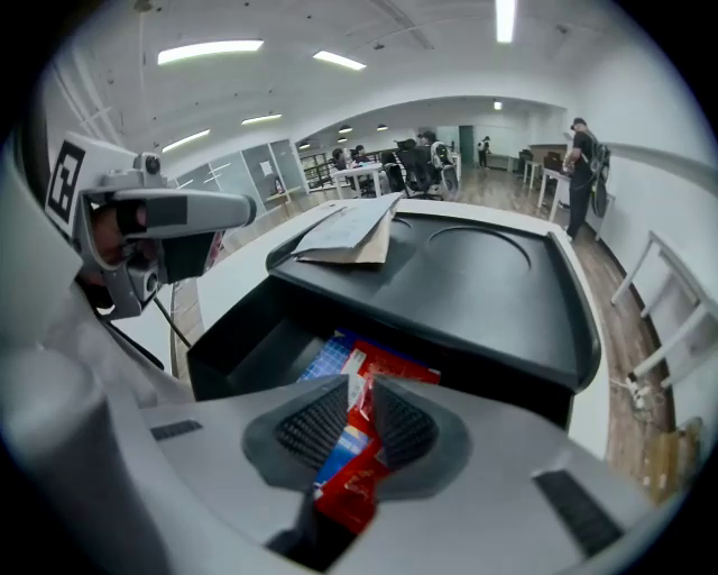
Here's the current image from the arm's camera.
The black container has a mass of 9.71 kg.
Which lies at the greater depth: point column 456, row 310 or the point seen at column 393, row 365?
The point seen at column 393, row 365.
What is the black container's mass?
9.71 kg
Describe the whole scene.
A grey gripper with dark textured fingers is over an open black container, with red and blue packaging between and beyond its fingers. Some flat papers or card lie on the container's black lid, and another gripper-like device with a square black-and-white marker is on the left. Behind are a bright room with a wooden floor, desks, office chairs and several people.
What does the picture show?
A fisheye view from a gripper holding a red and blue packet at a black container on a white table, in a large room with people in the background.
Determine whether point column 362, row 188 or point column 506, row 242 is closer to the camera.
Point column 506, row 242, I think.
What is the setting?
A bright, open office-like room
